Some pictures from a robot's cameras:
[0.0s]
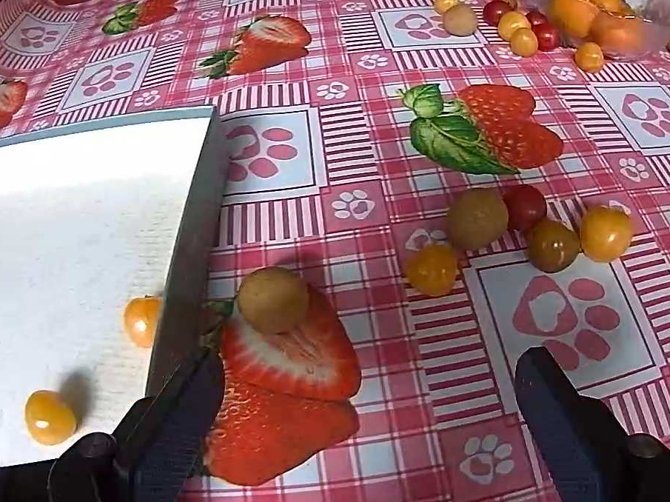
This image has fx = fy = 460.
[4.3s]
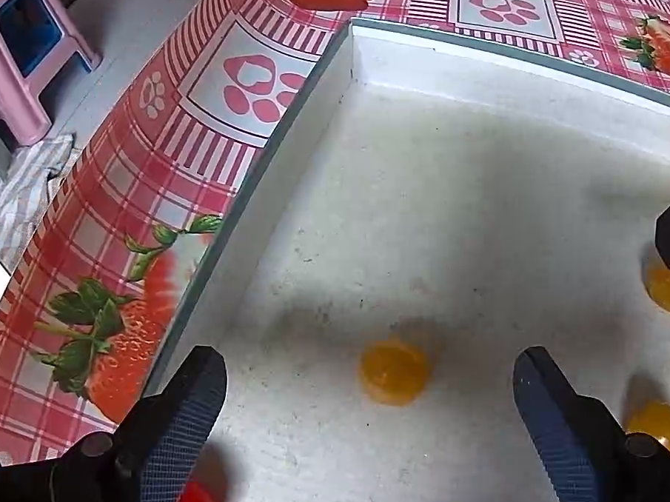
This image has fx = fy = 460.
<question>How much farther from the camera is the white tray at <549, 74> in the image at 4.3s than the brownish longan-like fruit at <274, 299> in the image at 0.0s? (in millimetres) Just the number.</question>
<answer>30</answer>
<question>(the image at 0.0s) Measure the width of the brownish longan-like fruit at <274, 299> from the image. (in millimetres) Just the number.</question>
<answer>28</answer>
